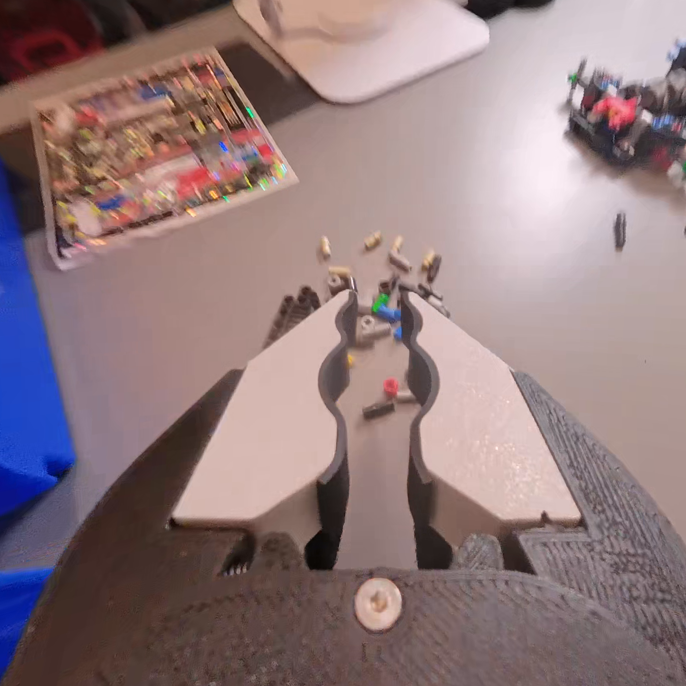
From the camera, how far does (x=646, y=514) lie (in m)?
0.06

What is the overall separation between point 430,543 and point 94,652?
0.14m

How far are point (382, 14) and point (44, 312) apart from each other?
0.36m

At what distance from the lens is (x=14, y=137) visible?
0.34 metres

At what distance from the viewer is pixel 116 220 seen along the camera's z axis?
0.28 m

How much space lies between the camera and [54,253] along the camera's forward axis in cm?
27.3

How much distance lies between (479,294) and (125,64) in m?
0.39

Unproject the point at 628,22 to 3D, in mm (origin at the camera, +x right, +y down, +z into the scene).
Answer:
(256, -286, 321)

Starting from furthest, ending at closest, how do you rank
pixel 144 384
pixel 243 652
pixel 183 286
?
pixel 183 286, pixel 144 384, pixel 243 652

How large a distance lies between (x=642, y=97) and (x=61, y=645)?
0.36m

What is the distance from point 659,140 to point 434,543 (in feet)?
0.90

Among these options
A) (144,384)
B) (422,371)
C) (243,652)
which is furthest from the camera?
(144,384)

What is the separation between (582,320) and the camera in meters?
0.20

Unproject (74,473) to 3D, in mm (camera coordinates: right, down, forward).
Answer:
(-127, 63, 207)

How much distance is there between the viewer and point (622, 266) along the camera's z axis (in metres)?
0.21

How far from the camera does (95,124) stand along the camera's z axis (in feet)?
1.11

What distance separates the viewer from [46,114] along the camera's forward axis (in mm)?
352

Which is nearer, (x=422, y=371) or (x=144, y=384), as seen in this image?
(x=422, y=371)

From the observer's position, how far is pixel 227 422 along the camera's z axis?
8.4 cm

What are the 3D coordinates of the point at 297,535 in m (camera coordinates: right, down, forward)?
(-0.007, 0.034, 0.072)

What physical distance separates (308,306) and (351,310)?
103 mm

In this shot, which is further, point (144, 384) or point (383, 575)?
point (144, 384)

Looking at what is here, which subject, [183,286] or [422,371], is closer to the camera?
[422,371]
